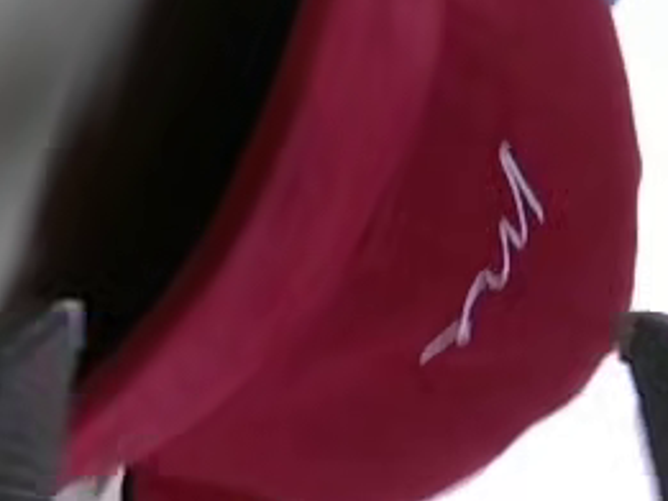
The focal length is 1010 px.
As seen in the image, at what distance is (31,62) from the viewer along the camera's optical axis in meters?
0.11

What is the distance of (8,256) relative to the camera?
119mm

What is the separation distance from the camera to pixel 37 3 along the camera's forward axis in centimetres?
10.1

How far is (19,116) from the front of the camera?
10.9 centimetres

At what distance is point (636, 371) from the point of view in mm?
105

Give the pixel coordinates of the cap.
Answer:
[405, 223]

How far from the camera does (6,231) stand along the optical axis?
0.12m

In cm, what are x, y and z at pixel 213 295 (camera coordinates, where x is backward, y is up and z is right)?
(-11.8, -0.5, -1.4)

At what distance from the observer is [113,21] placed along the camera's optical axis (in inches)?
4.74

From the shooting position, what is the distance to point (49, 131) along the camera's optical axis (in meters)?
0.12
